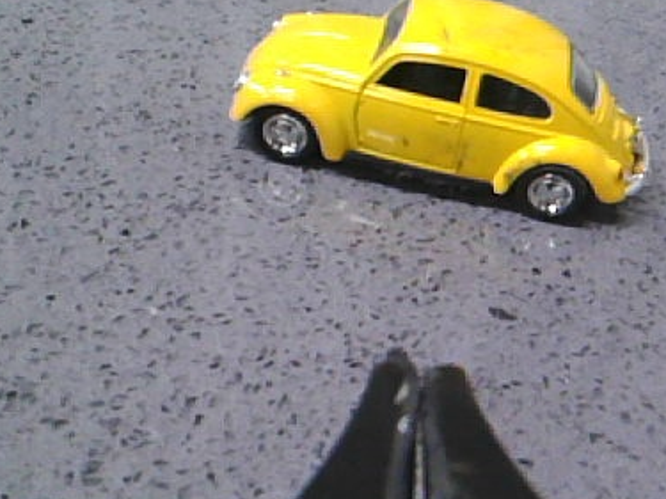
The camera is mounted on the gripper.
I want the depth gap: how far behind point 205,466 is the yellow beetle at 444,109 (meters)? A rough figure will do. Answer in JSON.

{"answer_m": 0.05}

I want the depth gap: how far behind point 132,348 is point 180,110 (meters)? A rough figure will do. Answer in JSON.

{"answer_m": 0.06}

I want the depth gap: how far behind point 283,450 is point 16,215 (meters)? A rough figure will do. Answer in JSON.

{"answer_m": 0.04}

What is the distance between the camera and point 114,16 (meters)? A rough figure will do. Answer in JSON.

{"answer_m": 0.27}

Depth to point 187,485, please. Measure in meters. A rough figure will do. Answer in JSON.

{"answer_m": 0.15}

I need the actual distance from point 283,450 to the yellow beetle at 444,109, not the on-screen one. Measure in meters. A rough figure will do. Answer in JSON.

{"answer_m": 0.09}

